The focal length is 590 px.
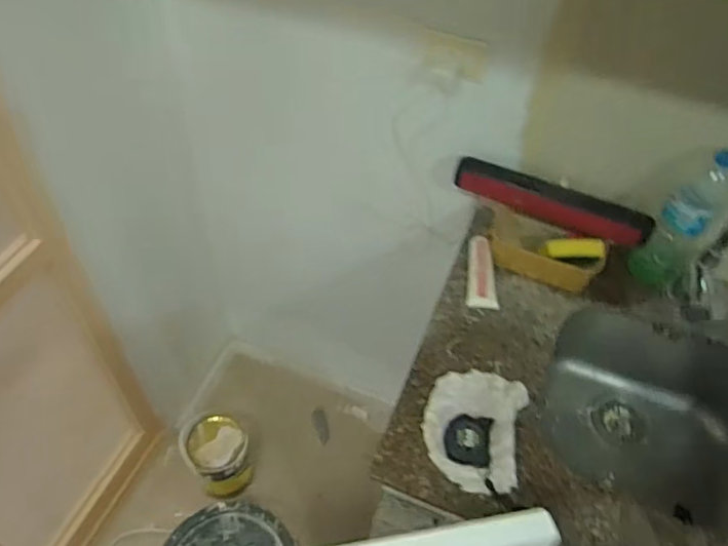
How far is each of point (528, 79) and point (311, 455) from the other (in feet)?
4.37

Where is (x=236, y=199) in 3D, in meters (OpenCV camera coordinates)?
(-0.369, -0.213, 1.704)

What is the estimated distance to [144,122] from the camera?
147.0 centimetres

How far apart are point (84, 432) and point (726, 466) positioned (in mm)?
1526

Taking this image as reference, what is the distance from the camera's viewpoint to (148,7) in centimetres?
129.1

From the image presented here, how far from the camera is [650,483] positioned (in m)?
1.11

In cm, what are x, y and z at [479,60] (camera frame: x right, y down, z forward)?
(19.2, -35.6, 98.3)

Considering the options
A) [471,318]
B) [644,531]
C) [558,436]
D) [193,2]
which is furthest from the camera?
[193,2]

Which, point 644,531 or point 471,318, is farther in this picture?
point 471,318

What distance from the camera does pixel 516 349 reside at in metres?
0.97

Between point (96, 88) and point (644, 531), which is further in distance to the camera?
point (96, 88)

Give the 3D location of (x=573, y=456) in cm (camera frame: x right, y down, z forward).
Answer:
(40.7, 35.6, 114.2)

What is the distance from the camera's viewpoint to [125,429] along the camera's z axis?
173.1 cm

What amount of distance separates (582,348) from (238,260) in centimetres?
102.0

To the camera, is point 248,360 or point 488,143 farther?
point 248,360

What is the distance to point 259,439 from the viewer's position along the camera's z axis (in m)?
1.90

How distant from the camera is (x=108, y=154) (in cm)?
146.7

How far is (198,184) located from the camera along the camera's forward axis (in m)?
1.65

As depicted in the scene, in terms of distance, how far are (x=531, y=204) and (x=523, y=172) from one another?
63mm

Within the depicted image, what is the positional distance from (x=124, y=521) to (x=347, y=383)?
781mm

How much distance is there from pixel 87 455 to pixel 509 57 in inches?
57.90

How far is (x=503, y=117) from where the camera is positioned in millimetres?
1039

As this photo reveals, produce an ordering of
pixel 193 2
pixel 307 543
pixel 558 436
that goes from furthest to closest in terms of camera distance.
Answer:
pixel 307 543 → pixel 193 2 → pixel 558 436
